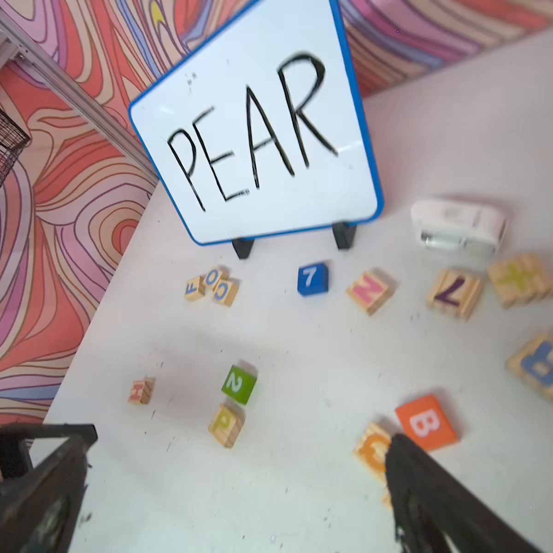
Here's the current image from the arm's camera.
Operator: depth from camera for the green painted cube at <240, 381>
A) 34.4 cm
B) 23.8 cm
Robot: A) 34.4 cm
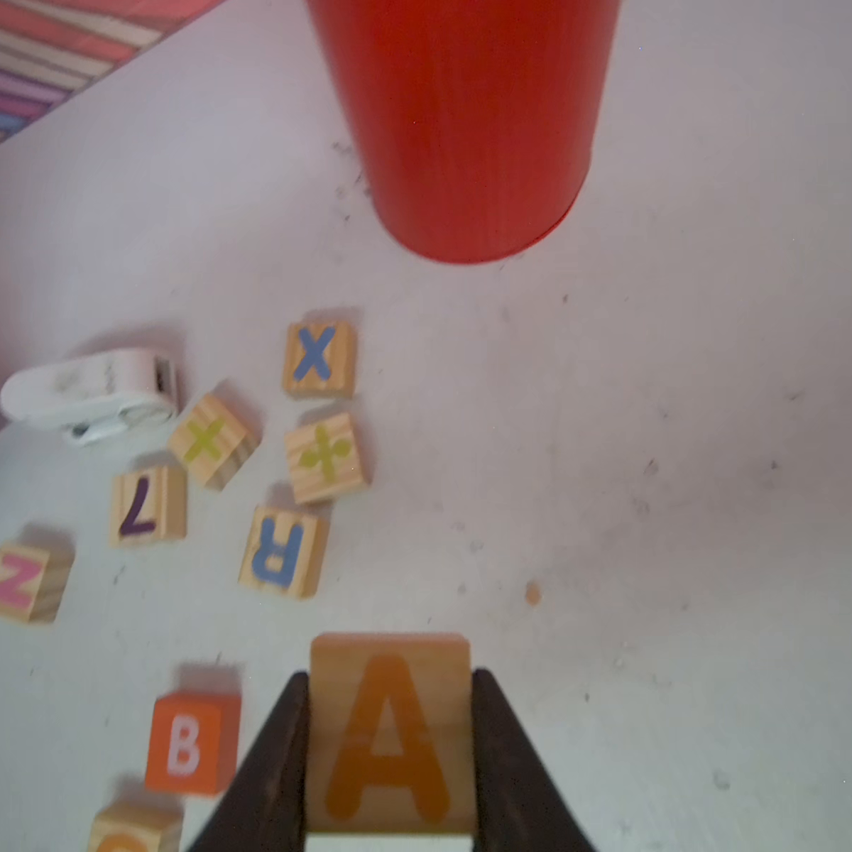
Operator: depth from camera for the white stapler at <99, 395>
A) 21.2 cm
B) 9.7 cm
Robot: A) 21.2 cm
